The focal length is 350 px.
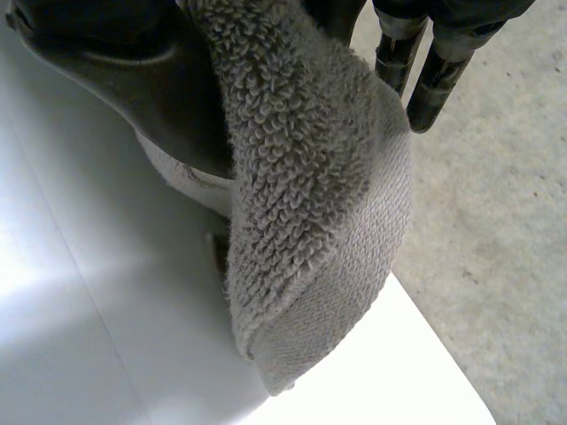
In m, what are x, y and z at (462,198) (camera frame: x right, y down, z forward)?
(0.310, -0.019, 0.593)

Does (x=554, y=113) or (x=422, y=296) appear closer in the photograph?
(x=554, y=113)

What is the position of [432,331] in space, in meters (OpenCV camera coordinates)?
(0.271, 0.217, 0.617)

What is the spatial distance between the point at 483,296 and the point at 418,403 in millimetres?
257

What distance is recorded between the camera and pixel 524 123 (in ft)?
1.78

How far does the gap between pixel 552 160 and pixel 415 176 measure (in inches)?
7.84

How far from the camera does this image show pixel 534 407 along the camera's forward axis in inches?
22.03

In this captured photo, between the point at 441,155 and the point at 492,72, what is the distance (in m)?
0.15

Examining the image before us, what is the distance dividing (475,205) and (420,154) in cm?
12.6

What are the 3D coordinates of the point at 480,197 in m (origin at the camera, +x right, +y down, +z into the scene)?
(0.334, -0.021, 0.579)

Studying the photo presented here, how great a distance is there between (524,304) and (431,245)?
0.542 feet

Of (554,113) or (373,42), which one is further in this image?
(373,42)

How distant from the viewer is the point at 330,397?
312 mm

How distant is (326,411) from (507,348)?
43.9 centimetres

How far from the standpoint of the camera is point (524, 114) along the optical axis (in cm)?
54.3

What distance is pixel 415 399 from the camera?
1.373 ft

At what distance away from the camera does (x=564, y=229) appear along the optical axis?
1.731ft

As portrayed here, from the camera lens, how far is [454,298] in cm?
60.7

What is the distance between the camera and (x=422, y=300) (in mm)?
634

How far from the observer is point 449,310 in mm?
613
